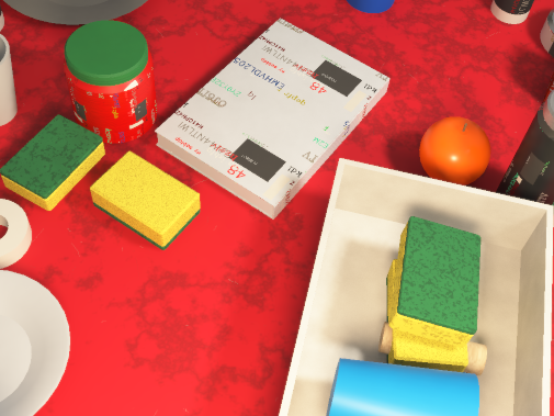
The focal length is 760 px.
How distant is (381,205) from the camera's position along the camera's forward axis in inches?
28.87

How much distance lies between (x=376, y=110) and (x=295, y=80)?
9.6cm

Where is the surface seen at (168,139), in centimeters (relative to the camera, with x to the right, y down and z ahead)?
(-10.9, -6.8, 76.5)

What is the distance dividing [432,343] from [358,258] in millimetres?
119

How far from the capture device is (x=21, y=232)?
2.288ft

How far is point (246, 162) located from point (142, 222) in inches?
4.81

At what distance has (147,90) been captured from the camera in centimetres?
74.8

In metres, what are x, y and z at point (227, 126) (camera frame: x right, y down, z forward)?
(-0.050, -0.083, 0.779)

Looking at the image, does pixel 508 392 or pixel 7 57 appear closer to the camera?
pixel 508 392

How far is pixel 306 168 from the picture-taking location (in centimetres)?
75.5

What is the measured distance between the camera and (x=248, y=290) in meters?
0.70

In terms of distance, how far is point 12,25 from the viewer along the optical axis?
2.857ft

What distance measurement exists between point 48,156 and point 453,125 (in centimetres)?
39.5

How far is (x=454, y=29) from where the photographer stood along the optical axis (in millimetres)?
920

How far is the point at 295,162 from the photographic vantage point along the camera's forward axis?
0.76m
